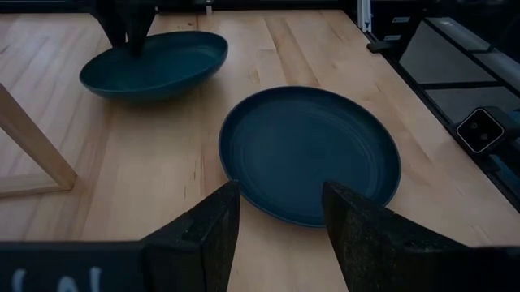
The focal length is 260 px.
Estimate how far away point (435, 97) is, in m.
1.92
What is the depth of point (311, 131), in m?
0.33
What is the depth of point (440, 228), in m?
0.27
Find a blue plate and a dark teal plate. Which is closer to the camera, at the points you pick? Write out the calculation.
Blue plate: at (302, 139), depth ≈ 32.3 cm
Dark teal plate: at (183, 57), depth ≈ 41.5 cm
Comparison: 32.3 < 41.5
Closer to the camera: blue plate
